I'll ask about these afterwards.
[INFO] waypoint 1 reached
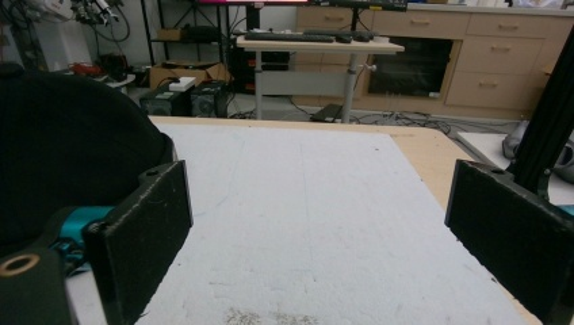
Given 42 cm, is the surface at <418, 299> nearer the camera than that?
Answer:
yep
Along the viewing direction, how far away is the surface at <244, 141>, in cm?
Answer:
37.2 cm
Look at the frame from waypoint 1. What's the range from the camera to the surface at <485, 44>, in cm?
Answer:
236.0 cm
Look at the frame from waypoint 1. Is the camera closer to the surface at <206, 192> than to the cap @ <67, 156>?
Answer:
nope
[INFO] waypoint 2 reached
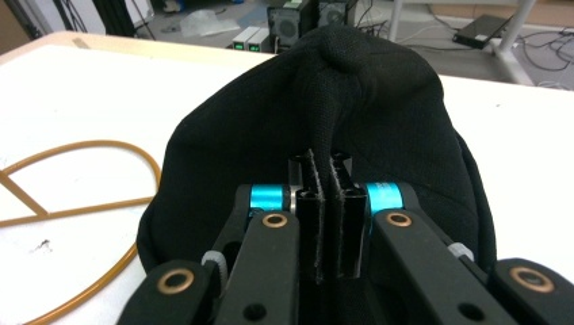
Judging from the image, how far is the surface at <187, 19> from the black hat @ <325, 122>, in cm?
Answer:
262.1 cm
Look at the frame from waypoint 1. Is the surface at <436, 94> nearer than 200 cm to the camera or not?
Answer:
nope
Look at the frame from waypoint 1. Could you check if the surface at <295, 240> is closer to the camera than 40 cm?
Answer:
yep
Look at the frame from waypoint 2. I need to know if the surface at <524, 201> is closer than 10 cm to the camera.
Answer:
nope
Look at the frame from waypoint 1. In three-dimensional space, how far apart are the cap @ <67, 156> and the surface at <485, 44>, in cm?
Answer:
293.9 cm
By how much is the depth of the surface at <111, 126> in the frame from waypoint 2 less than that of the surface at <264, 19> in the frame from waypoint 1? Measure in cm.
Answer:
267.8 cm
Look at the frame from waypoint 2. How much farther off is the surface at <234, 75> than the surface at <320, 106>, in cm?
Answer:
24.0 cm
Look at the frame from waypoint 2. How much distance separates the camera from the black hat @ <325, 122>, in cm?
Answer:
9.8 cm
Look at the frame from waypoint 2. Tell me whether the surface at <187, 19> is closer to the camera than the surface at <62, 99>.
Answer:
nope
